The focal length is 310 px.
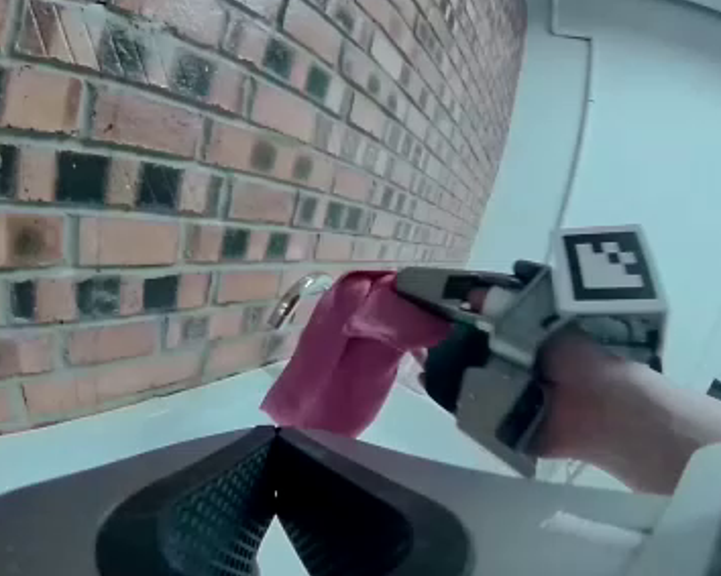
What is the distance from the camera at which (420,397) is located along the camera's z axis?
720mm

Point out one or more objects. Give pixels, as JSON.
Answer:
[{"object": "cloth", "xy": [339, 351]}]

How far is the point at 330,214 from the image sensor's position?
0.511 meters

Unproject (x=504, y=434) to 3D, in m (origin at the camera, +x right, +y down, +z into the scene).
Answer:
(0.082, 0.079, 0.163)

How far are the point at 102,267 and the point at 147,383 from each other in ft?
0.585

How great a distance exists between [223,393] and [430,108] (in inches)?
29.15

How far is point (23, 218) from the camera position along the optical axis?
149 mm

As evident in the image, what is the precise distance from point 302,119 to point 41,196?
32.1 cm

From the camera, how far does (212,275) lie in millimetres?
351

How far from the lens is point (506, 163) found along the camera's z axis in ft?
5.015

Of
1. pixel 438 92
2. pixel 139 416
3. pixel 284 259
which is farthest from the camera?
pixel 438 92

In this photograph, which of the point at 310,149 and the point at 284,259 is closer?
the point at 310,149

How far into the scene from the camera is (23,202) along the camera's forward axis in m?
0.145

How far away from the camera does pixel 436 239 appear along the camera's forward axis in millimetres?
1061

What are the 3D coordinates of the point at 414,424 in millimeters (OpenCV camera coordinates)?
(120, 279, 625)

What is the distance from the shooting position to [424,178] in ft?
2.575

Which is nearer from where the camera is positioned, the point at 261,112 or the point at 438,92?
the point at 261,112

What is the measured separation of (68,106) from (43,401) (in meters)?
0.306
